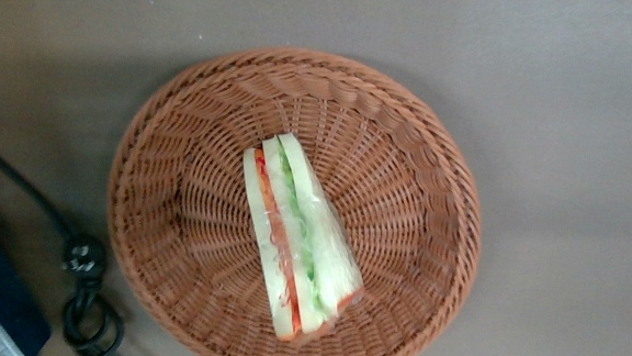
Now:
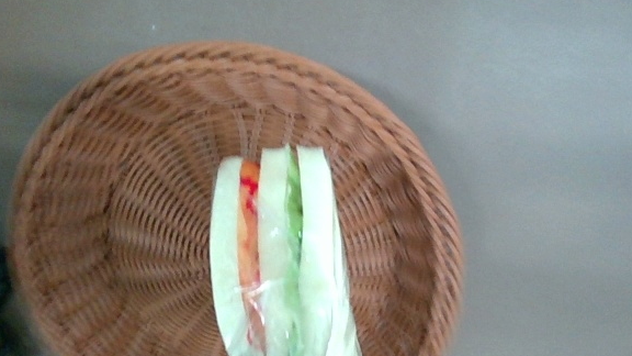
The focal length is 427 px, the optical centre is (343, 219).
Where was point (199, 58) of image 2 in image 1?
[247, 64]
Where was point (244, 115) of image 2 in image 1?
[284, 105]
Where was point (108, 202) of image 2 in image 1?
[177, 189]
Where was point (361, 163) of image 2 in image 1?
[387, 135]
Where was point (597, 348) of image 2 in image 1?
[610, 279]
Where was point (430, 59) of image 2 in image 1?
[440, 39]
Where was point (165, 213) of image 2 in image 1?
[225, 194]
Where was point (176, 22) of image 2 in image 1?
[219, 31]
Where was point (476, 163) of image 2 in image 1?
[488, 125]
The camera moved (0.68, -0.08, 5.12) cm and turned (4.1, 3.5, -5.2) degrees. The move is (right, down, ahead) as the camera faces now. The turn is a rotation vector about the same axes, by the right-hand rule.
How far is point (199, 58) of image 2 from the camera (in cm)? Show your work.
Match in image 1: (247, 64)
Lens distortion: small
Without the rotation = (247, 64) rotated by (-4.1, -3.5, 5.2) degrees = (235, 87)
Parallax in x = 235 − 199 = 36 px
Pixels from centre = 235 − 343 = -108 px
Depth = (focal length × move right − pixels from centre × move ahead) / parallax = (427 × 0.68 − (-108) × 5.12) / 36 = (290.36 − (-552.96)) / 36 = 843.32 / 36 = 23.4 cm
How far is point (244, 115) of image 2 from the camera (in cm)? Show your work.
Match in image 1: (284, 105)
Lens distortion: small
Without the rotation = (284, 105) rotated by (-4.1, -3.5, 5.2) degrees = (268, 130)
Parallax in x = 268 − 244 = 24 px
Pixels from centre = 268 − 343 = -75 px
Depth = (focal length × move right − pixels from centre × move ahead) / parallax = (427 × 0.68 − (-75) × 5.12) / 24 = (290.36 − (-384)) / 24 = 674.36 / 24 = 28.1 cm
